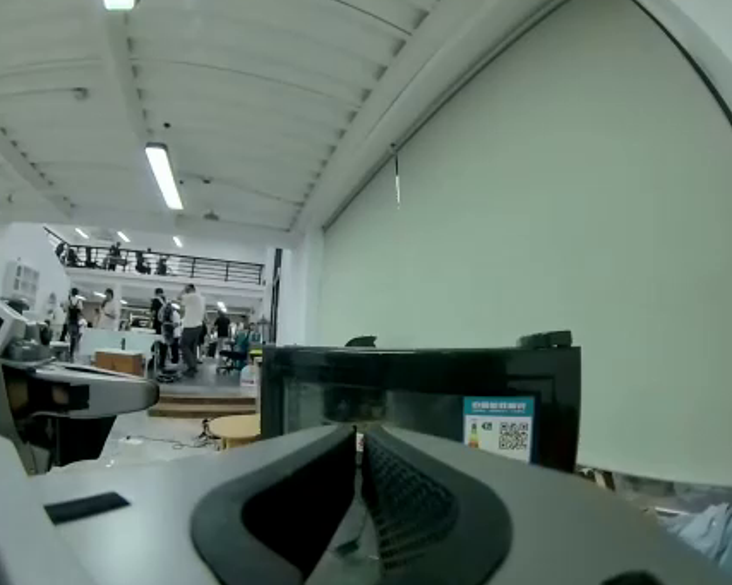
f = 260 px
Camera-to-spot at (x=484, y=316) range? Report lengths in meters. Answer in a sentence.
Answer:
The camera's distance to the spot at (x=484, y=316) comes out to 1.12m.
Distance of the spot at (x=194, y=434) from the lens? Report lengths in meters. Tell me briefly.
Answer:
Measured from the camera, the spot at (x=194, y=434) is 2.25m away.
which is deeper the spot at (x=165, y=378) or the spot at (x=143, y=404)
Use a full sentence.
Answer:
Out of the spot at (x=165, y=378) and the spot at (x=143, y=404), the one further from the camera is the spot at (x=165, y=378).
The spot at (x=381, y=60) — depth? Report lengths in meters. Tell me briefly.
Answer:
The camera is separated from the spot at (x=381, y=60) by 1.46m.
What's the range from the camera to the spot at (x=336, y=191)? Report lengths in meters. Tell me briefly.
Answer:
The spot at (x=336, y=191) appears at a camera distance of 2.56m.
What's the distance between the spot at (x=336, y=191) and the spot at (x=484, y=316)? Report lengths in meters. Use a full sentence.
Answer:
distance from the spot at (x=336, y=191) to the spot at (x=484, y=316) is roughly 2.02m
